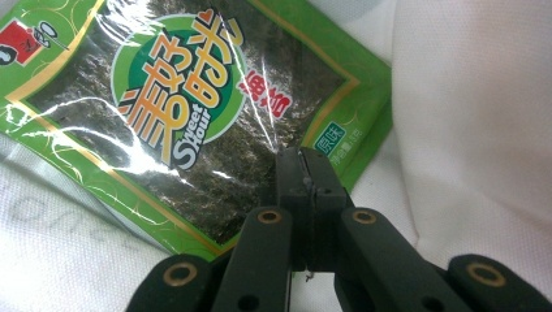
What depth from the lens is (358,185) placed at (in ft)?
0.38

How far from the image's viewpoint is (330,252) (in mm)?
74

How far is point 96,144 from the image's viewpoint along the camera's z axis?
10.9cm

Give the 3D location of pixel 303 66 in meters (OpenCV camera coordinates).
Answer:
(0.011, -0.035, 0.111)

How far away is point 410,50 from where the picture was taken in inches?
3.73

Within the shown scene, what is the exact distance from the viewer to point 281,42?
0.369ft

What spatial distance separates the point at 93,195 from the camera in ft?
0.35

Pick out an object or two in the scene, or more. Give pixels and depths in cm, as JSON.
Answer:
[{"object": "packet", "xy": [181, 98], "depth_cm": 11.0}]

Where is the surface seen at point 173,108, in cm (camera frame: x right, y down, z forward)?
(-4.0, -1.8, 11.0)

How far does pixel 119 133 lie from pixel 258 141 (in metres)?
0.05

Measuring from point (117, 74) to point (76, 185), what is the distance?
1.81 inches

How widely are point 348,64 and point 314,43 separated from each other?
0.051ft

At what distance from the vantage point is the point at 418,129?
101mm

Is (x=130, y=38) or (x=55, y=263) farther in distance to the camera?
(x=130, y=38)

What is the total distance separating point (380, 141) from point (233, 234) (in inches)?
2.72

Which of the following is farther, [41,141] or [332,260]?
[41,141]

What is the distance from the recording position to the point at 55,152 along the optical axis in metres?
0.11
